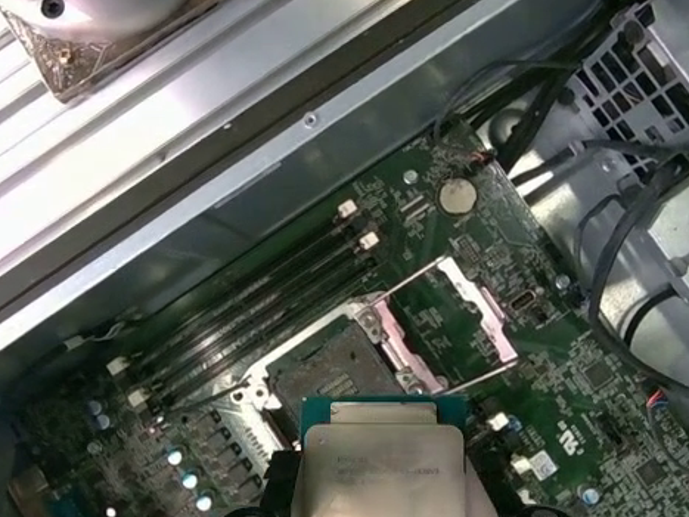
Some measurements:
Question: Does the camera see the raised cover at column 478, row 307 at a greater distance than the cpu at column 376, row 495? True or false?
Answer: true

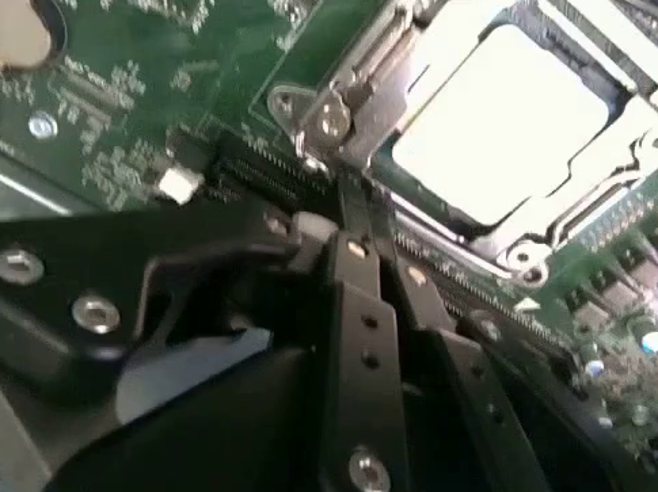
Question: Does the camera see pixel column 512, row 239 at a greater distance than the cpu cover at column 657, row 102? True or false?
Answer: true

